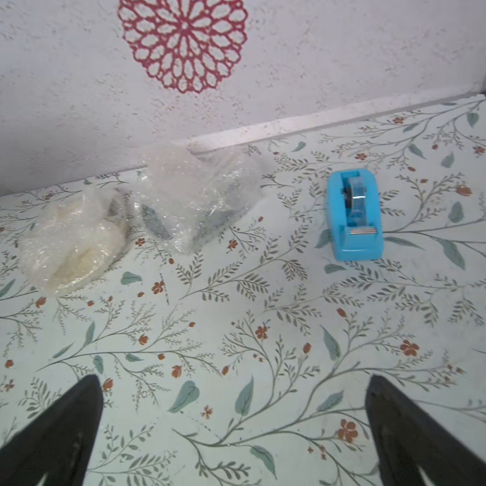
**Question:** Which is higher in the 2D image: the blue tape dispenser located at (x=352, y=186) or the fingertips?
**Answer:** the blue tape dispenser located at (x=352, y=186)

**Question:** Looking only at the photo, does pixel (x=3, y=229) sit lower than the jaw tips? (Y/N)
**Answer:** N

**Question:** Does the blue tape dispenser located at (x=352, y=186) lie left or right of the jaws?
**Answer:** right

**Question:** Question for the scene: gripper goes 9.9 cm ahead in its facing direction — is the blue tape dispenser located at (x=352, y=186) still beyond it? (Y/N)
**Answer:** Y

